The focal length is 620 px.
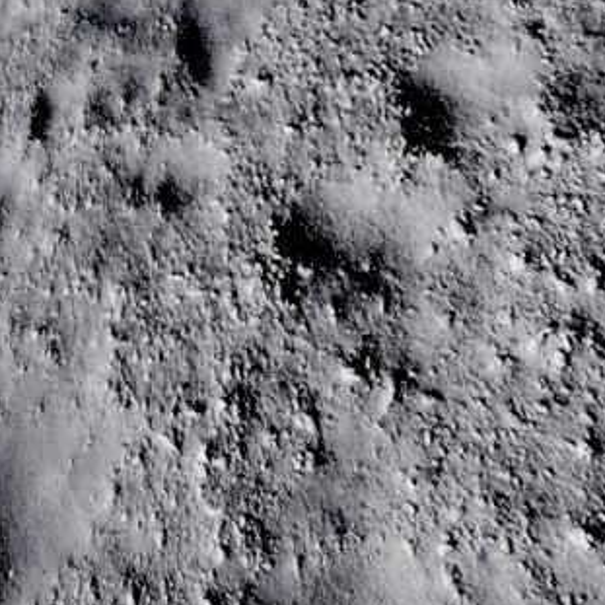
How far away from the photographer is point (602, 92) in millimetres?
3010

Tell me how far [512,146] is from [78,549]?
3555 mm

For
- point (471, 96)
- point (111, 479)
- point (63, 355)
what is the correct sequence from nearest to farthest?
point (471, 96) → point (111, 479) → point (63, 355)

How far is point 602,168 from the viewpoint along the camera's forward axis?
2912 mm

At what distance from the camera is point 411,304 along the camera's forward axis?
3.28 meters

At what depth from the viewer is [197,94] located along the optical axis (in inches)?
189

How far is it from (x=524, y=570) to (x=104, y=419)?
2819 millimetres

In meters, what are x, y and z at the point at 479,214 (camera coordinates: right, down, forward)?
(0.93, -0.47, 3.20)

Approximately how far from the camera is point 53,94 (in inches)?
236

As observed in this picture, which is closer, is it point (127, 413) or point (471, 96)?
point (471, 96)

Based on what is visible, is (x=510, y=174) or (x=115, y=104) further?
(x=115, y=104)

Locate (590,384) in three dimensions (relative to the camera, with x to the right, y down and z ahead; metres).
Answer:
(1.25, 0.35, 2.70)

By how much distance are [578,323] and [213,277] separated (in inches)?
90.4

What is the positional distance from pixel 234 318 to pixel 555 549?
218 centimetres

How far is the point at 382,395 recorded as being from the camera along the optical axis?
3230 millimetres

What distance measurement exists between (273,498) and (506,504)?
1.24 meters

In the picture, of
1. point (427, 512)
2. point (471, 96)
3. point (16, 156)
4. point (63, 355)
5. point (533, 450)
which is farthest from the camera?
point (16, 156)

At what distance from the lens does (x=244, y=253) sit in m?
4.04

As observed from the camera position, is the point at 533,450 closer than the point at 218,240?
Yes

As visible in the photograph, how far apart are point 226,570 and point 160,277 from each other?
1971 millimetres

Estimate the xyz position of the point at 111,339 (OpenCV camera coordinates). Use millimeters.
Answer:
(-1351, 246, 4510)

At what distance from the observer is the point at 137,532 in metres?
3.86

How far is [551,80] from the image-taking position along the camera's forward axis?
318cm
